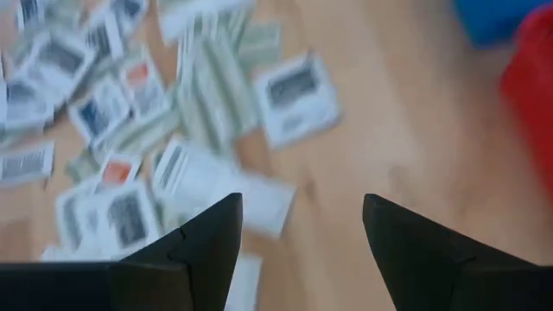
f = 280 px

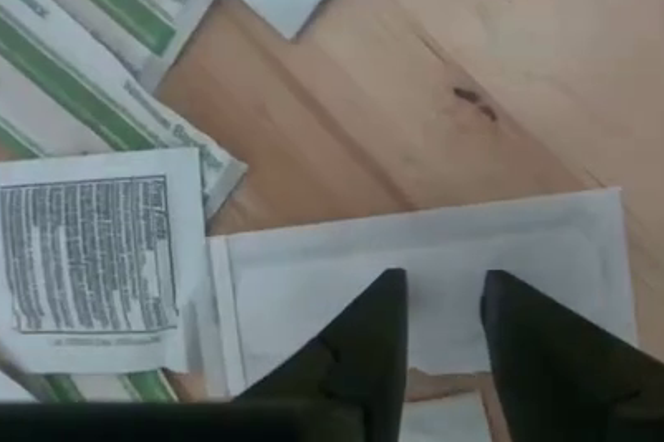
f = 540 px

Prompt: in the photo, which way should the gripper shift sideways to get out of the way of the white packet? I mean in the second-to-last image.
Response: Right

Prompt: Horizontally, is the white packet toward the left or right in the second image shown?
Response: Left

